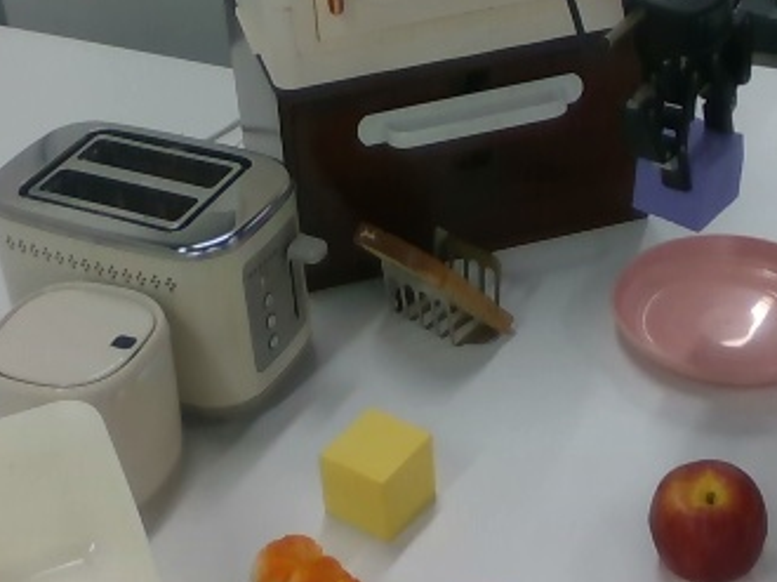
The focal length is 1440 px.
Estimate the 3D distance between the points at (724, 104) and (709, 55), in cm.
6.5
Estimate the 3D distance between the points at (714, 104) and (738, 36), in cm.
5.8
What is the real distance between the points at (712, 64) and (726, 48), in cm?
4.7
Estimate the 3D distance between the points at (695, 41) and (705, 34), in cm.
0.8
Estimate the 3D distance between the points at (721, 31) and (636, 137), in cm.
9.9
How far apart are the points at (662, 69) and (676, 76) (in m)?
0.016
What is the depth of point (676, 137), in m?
1.051
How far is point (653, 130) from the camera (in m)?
1.023
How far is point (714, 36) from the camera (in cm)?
99.9
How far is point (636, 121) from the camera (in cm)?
102.5
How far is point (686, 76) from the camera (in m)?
1.031
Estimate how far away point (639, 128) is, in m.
1.032
